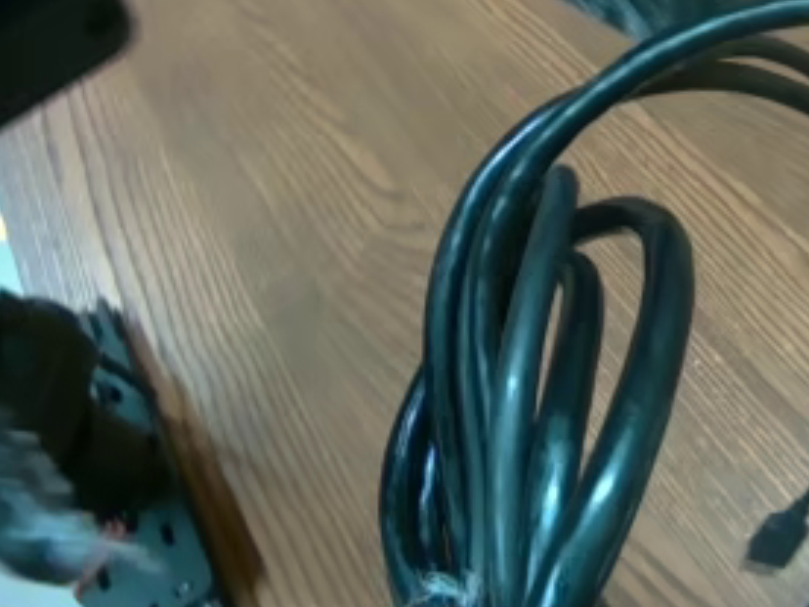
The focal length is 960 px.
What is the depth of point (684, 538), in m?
0.459
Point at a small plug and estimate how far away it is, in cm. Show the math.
Position in the image: (775, 541)
Edges: (758, 567), (797, 508)
Apparent size = √((797 − 758)² + (567 − 508)²) = 71 px
Actual size ≈ 3.3 cm
Distance = focal length × actual size / apparent size = 960 × 3.3 / 71 = 44.6 cm
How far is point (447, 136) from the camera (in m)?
0.667
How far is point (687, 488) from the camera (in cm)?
47.3
